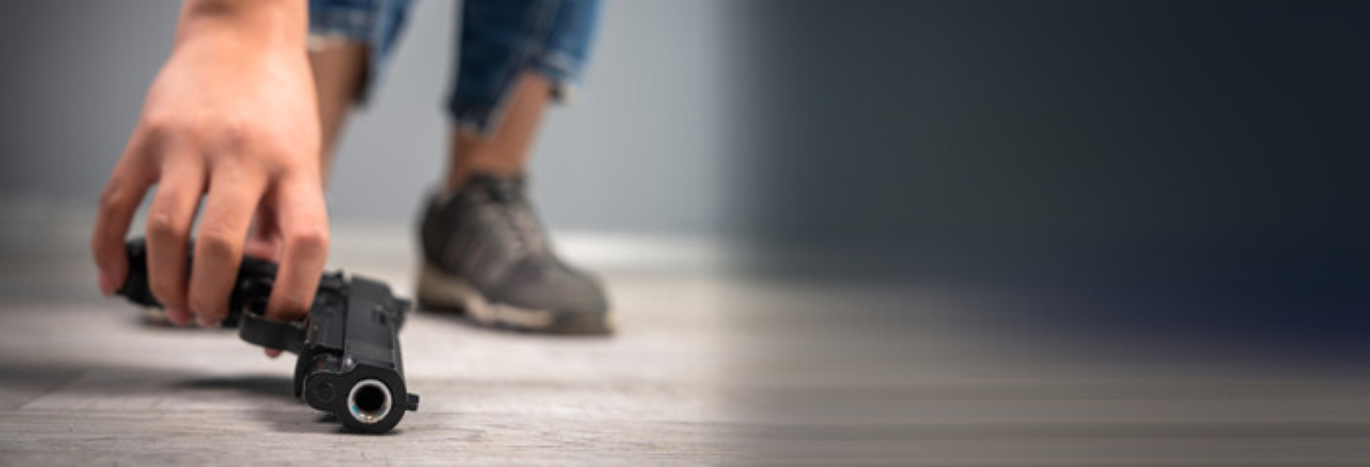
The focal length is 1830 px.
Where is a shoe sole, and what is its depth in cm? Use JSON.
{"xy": [501, 314], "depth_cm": 139.3}
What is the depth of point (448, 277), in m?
1.505
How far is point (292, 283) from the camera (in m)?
1.001
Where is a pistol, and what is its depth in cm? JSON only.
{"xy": [320, 343], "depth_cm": 94.6}
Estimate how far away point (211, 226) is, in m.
0.981
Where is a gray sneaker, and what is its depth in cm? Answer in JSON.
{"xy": [503, 265], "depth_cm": 141.7}
